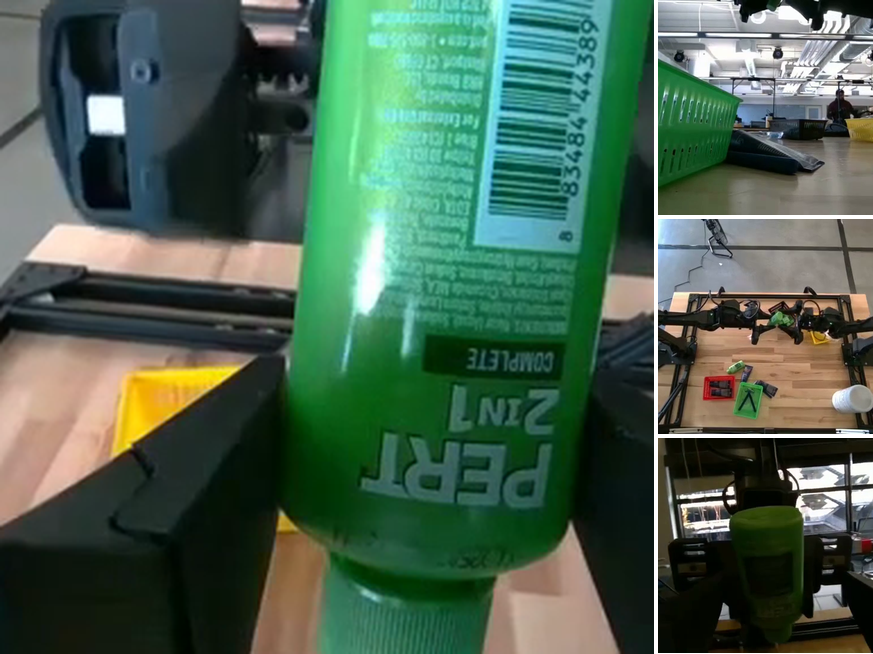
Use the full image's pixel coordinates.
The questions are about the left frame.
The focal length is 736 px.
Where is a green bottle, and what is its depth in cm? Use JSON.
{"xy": [462, 204], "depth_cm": 8.0}
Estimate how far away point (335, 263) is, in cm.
8.7
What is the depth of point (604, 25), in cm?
7.9
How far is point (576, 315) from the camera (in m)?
0.084
